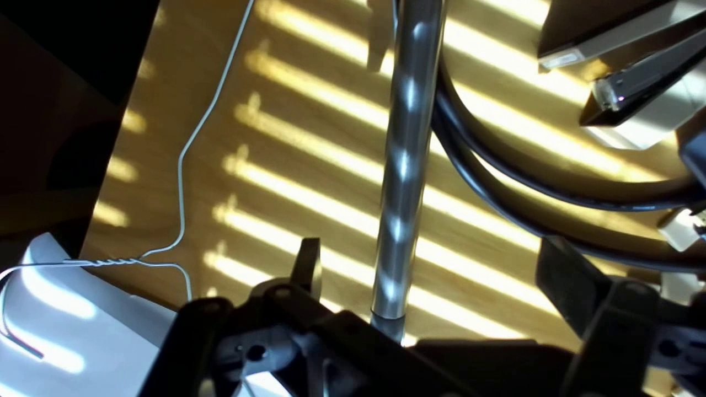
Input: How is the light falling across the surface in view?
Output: It falls in bright diagonal stripes with shadows in between.
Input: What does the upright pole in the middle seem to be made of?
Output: It seems to be made of shiny, silvery metal.
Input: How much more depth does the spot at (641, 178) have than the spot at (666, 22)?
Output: 45 millimetres
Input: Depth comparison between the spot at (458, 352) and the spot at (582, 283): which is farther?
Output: the spot at (582, 283)
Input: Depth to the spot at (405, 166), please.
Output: 195 millimetres
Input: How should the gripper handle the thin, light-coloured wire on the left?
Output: Pinch it gently and lift slowly, so that it doesn't bend further or snag.
